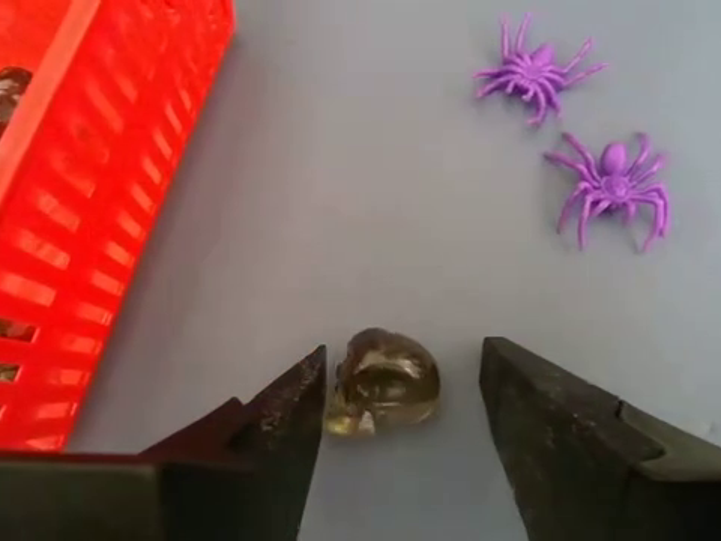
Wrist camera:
Question: Next: point (89, 125) or point (220, 143), which is closer to the camera?
Answer: Closer: point (89, 125)

Question: point (323, 84) further from lens than point (69, 187)
Write 1 for yes and 0 for no.
Answer: 1

Question: How far does point (71, 181) lie from the point of view of this shot?
Answer: I'd say 80 mm.

Question: Estimate depth: point (337, 263).
Answer: 117 mm.

Question: Give me the range from the camera to point (367, 307).
Answer: The depth is 113 mm.

